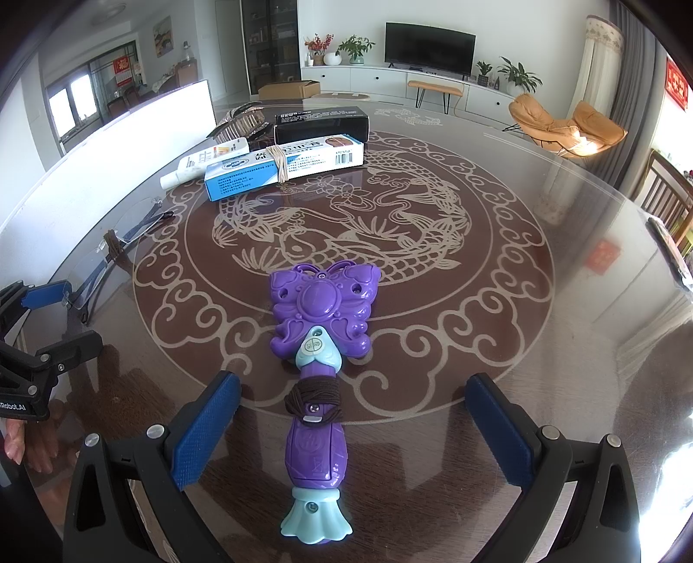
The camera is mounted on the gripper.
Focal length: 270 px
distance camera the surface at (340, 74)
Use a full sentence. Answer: From the lens, the surface at (340, 74) is about 2064 mm away.
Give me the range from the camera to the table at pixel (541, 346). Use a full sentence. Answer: The estimated depth of the table at pixel (541, 346) from the camera is 126 mm.
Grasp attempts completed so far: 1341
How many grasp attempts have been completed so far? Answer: 1341 grasp attempts
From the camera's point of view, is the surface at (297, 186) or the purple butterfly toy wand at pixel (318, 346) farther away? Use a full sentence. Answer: In this photo, of the purple butterfly toy wand at pixel (318, 346) and the surface at (297, 186), the more distant one is the surface at (297, 186).
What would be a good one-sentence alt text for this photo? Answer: An open robotic gripper faces a purple toy wand lying on a shiny, patterned round table in a living room.
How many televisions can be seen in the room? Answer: There is one television.
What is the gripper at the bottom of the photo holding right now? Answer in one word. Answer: Nothing
